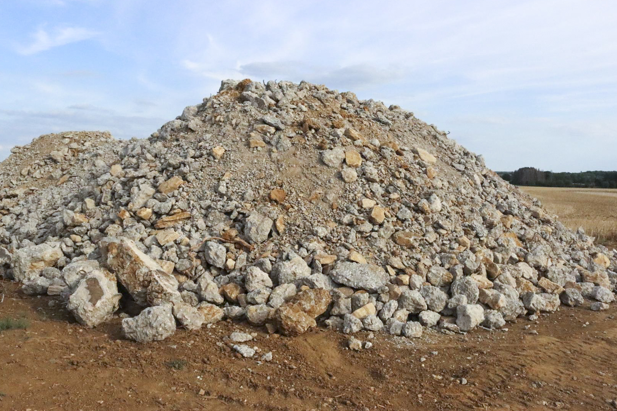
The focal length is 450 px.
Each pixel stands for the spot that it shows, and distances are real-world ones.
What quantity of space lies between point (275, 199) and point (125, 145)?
8666 mm

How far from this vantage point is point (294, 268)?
6.81 m

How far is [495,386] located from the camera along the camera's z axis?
5066 mm

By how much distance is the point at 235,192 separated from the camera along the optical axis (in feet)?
27.2

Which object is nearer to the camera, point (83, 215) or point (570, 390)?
point (570, 390)

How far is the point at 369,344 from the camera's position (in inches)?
227

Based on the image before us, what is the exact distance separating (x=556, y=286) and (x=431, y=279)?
2544 millimetres

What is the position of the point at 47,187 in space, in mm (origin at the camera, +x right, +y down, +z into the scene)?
(-7328, -518, 12423)

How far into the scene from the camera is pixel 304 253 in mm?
7207

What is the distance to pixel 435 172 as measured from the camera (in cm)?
961

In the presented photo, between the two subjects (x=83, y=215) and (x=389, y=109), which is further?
(x=389, y=109)

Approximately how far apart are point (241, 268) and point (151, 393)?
286 cm

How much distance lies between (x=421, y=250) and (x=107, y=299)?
4952mm

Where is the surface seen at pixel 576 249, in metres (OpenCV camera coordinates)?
(5.76, 0.94, 9.79)

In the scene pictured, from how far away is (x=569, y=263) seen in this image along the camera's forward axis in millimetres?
9135

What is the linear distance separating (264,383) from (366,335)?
1.81 metres

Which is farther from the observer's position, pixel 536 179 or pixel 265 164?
pixel 536 179

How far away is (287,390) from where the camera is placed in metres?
4.67

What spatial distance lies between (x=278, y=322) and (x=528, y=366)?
3.14 meters

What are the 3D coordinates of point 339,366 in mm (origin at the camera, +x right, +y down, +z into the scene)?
(371, 1914, 5342)

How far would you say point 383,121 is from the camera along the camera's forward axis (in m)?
11.1

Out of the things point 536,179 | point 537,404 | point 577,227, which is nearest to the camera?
point 537,404

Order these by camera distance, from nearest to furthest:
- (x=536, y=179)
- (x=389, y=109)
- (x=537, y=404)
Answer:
(x=537, y=404), (x=389, y=109), (x=536, y=179)
